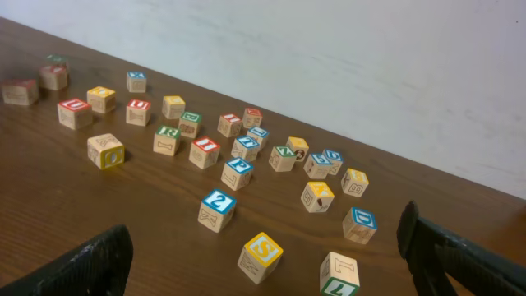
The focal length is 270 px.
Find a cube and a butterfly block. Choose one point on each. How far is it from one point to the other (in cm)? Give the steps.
Cube: at (104, 146), depth ≈ 31.7 cm
Butterfly block: at (360, 227), depth ≈ 33.2 cm
Offset in the image plane ≈ 32.7 cm
Depth offset = 33.2 − 31.7 = 1.5 cm
Distance = √(offset in the image plane² + depth offset²) = √(32.7² + 1.5²) = 32.7 cm
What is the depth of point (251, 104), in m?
0.619
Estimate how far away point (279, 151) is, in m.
0.419
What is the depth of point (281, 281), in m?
0.271
